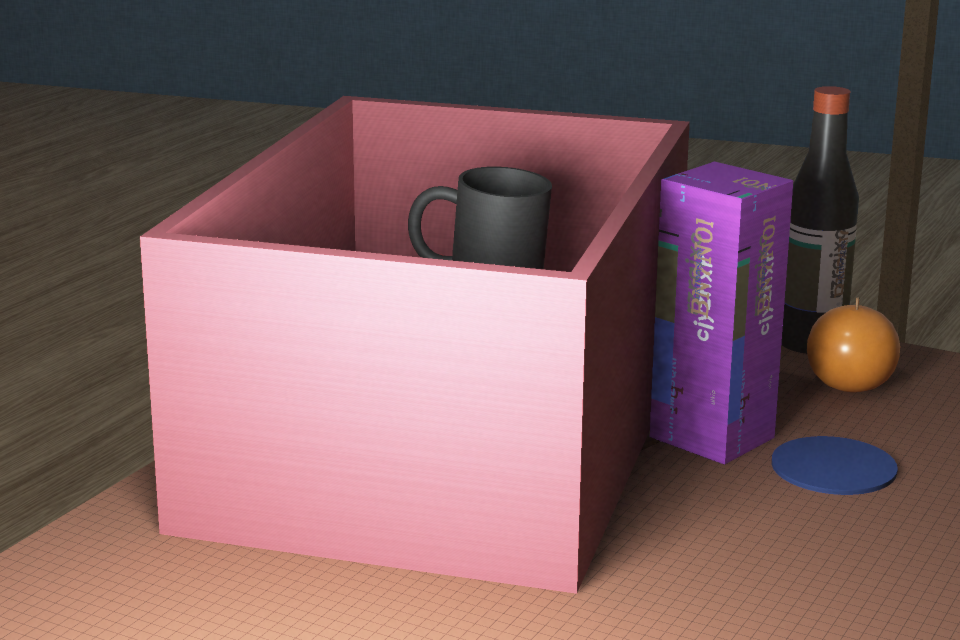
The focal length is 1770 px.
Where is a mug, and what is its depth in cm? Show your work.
Pixel: (491, 217)
Edge pixels: (411, 207), (548, 220)
Apparent size = sqrt((548 - 411)^2 + (220 - 207)^2) = 138 px
Actual size ≈ 10.6 cm
Distance from the camera = focal length * actual size / apparent size = 1770 * 10.6 / 138 = 136.0 cm
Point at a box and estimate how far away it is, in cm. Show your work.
Pixel: (719, 309)
Edge pixels: (707, 457), (728, 165)
Apparent size = sqrt((728 - 707)^2 + (457 - 165)^2) = 293 px
Actual size ≈ 22.4 cm
Distance from the camera = focal length * actual size / apparent size = 1770 * 22.4 / 293 = 135.3 cm
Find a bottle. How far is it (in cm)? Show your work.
Pixel: (821, 223)
Edge pixels: (816, 320), (833, 87)
Apparent size = sqrt((833 - 816)^2 + (320 - 87)^2) = 234 px
Actual size ≈ 20.4 cm
Distance from the camera = focal length * actual size / apparent size = 1770 * 20.4 / 234 = 154.3 cm
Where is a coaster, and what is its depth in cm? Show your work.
Pixel: (834, 465)
Edge pixels: (772, 459), (896, 471)
Apparent size = sqrt((896 - 772)^2 + (471 - 459)^2) = 125 px
Actual size ≈ 9.3 cm
Distance from the camera = focal length * actual size / apparent size = 1770 * 9.3 / 125 = 131.7 cm
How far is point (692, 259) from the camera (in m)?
1.32
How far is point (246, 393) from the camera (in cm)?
118.7
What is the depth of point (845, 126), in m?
1.51
